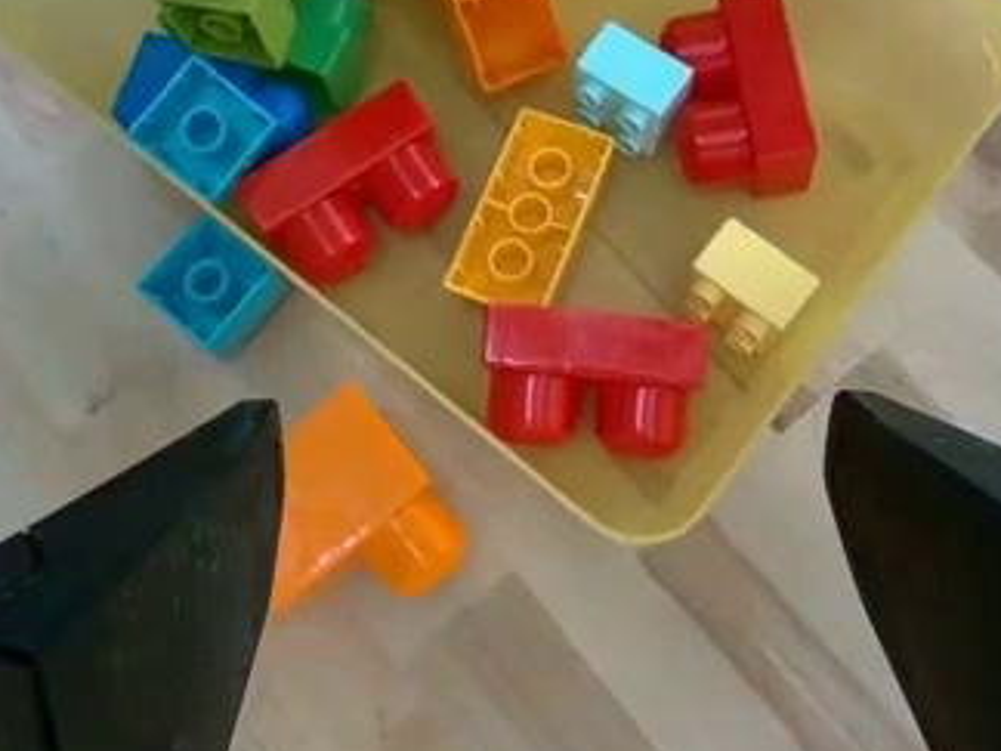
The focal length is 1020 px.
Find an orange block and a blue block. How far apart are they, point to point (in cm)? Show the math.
Orange block: pixel (359, 502), depth ≈ 28.0 cm
Blue block: pixel (211, 288), depth ≈ 31.9 cm
Gap in the image plane ≈ 7.8 cm
Depth gap = 31.9 - 28.0 = 3.9 cm
Total distance = √(gap in the image plane² + depth gap²) = √(7.8² + 3.9²) = 8.7 cm
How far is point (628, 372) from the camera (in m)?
0.280
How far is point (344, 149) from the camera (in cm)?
30.9
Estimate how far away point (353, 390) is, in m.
0.291
